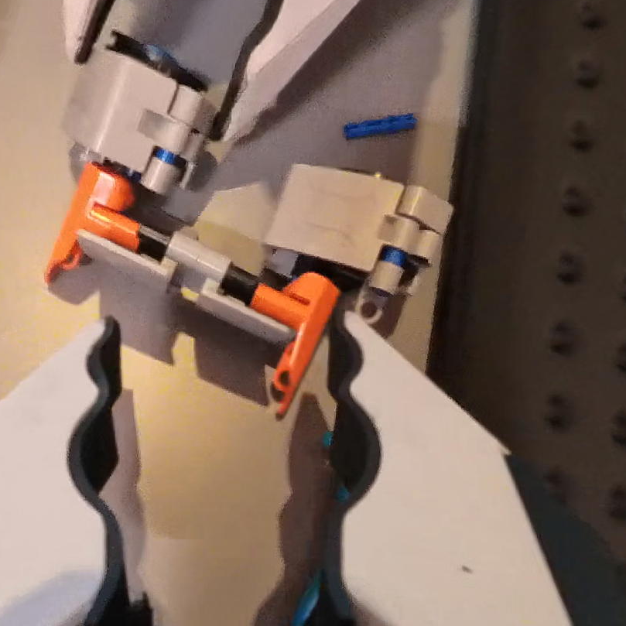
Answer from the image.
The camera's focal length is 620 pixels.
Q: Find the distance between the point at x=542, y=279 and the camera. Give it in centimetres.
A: 20.3 centimetres
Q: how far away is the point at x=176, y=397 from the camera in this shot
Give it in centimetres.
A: 18.4 centimetres
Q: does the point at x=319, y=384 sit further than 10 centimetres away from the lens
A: Yes
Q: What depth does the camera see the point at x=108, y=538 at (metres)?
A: 0.072 metres
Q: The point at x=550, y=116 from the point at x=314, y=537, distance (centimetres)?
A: 15.2 centimetres
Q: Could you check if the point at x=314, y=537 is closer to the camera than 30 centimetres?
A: Yes
